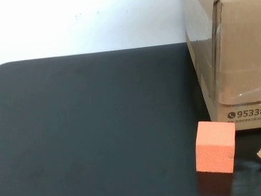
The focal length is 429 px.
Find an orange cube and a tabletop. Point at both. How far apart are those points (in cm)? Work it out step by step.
Orange cube: pixel (215, 146), depth ≈ 39.0 cm
Tabletop: pixel (80, 181), depth ≈ 41.2 cm
Difference in the image plane ≈ 13.1 cm
Depth difference = 41.2 - 39.0 = 2.2 cm
Distance = √(difference in the image plane² + depth difference²) = √(13.1² + 2.2²) = 13.3 cm
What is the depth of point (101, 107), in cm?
49.9
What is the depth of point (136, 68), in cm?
55.9
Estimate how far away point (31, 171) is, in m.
0.43
